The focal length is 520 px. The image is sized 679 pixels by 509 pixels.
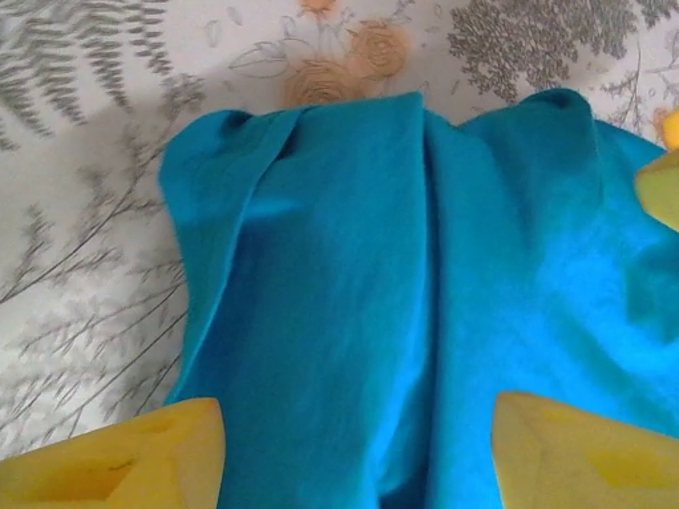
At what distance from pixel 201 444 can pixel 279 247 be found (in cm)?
8.0

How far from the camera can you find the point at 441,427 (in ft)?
0.494

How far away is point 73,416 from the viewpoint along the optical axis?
0.183m

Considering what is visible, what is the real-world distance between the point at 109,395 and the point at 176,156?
3.51 inches

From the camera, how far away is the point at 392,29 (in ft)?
0.819

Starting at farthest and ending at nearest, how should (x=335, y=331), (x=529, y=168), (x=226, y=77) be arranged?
1. (x=226, y=77)
2. (x=529, y=168)
3. (x=335, y=331)

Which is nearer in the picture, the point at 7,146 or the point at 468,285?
the point at 468,285

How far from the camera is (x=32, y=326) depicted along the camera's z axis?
0.600 ft

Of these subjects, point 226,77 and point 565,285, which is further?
point 226,77

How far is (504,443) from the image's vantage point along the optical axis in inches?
3.49

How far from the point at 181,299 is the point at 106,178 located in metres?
0.054

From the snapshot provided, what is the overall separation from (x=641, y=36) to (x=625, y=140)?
0.383ft

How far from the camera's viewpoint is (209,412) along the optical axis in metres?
0.088

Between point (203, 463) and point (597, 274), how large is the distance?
0.529 ft

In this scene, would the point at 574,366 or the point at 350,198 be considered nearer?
the point at 350,198

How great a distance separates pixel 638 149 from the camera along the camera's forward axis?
0.790 ft

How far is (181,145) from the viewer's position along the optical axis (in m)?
0.171

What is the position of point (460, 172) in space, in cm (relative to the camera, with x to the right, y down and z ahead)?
(3.9, -2.6, 16.4)

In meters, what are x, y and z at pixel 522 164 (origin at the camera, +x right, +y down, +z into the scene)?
(0.064, -0.031, 0.177)

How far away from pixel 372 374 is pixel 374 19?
0.181 m

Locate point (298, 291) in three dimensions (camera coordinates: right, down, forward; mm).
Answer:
(-12, 11, 153)

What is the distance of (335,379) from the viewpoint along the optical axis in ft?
0.476

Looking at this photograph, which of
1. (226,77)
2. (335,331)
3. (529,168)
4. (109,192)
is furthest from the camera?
(226,77)
